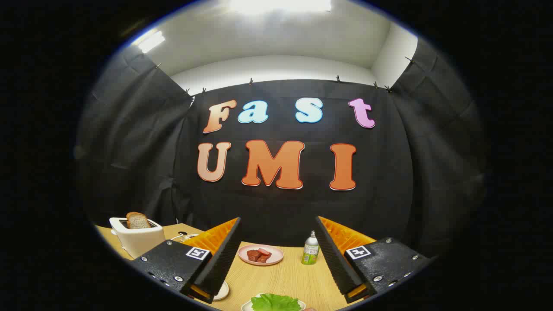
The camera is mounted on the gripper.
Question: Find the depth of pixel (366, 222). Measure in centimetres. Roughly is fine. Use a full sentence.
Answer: In this image, the depth of pixel (366, 222) is roughly 65 cm.

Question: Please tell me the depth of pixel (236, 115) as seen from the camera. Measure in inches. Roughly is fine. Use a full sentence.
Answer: The estimated depth of pixel (236, 115) from the camera is 41 in.

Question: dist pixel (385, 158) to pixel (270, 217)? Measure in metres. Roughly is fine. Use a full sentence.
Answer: The direct distance between pixel (385, 158) and pixel (270, 217) works out to 0.82 m.

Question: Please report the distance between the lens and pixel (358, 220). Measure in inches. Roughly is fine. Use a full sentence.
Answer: The depth of pixel (358, 220) is 26 in.

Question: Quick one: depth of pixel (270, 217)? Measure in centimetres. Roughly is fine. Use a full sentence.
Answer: From where the picture was taken, pixel (270, 217) is about 75 cm away.

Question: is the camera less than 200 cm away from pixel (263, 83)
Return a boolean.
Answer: true

